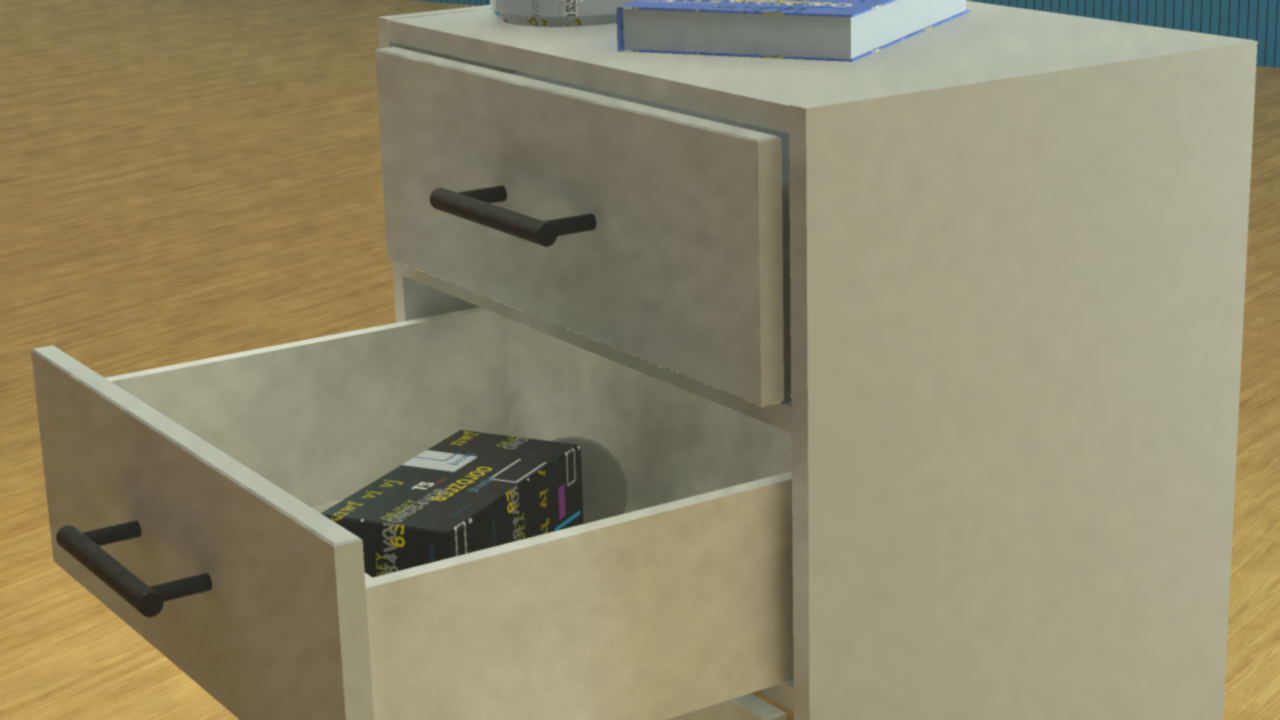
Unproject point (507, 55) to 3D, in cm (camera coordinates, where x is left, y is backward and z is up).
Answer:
(6.5, -110.0, 14.9)

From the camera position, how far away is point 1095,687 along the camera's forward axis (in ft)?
3.547

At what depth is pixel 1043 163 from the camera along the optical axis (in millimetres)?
986

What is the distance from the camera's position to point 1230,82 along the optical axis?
104.0 cm

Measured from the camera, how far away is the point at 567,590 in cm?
91.7

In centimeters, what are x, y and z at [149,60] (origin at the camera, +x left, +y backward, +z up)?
(101.7, -466.3, 62.1)

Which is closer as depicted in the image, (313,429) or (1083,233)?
(1083,233)

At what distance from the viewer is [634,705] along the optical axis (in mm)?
950

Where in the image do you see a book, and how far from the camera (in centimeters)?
(777, 26), 103.4 centimeters

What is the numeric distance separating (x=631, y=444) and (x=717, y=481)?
0.077m

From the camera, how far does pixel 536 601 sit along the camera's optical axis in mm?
910

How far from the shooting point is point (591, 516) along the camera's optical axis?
1125 millimetres

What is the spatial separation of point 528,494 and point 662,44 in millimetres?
225

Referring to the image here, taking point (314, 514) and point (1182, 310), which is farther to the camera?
point (1182, 310)

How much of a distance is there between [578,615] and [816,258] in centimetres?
17.6

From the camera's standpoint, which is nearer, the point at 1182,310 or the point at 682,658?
the point at 682,658

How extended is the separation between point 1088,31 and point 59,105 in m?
3.337

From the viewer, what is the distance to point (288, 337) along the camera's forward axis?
257.3 cm
